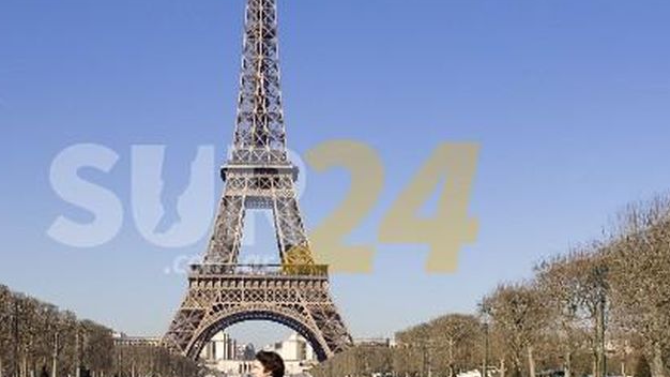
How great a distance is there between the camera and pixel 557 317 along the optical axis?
74.7m

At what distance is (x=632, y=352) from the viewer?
259 ft

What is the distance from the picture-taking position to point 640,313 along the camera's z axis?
58.4 m

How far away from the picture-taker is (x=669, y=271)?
55.8 metres

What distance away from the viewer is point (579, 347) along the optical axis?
80.8m

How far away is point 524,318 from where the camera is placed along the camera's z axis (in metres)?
79.2

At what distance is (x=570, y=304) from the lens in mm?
73770

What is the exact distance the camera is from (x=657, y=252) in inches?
2232
